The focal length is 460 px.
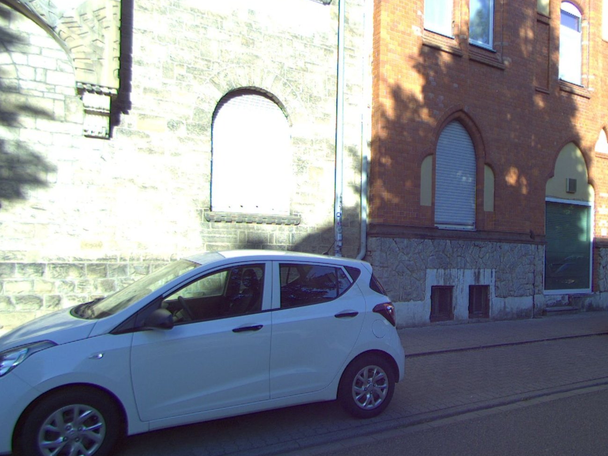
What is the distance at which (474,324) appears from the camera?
8509 mm

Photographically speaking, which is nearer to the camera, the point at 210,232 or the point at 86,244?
the point at 86,244

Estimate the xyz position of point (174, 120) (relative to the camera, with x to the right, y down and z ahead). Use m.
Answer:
(-1.92, -1.55, 7.30)

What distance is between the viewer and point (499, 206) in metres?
9.76

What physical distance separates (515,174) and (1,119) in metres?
9.29

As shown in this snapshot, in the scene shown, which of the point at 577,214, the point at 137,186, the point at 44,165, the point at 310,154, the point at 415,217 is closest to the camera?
the point at 44,165

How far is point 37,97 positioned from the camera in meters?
6.63

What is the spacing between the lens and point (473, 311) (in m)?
9.38

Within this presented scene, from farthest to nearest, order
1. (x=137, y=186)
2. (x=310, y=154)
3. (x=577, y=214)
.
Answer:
(x=577, y=214), (x=310, y=154), (x=137, y=186)

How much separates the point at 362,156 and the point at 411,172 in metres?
1.02

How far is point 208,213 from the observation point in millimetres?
7431

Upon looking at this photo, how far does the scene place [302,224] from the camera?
320 inches

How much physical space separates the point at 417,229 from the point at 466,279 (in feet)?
5.24

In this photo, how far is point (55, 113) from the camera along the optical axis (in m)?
6.66

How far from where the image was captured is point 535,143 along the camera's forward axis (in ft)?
34.9

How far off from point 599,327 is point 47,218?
9709 mm

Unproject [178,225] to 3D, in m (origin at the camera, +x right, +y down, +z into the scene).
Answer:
(-1.87, -0.03, 7.26)

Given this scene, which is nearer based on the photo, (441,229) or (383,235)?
(383,235)

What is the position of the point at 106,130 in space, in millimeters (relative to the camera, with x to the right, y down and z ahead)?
(-2747, -1303, 6910)

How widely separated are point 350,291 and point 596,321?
756cm

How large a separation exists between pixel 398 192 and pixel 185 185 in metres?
3.82

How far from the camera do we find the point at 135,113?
7.12 m

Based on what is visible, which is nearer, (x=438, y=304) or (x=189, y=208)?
(x=189, y=208)
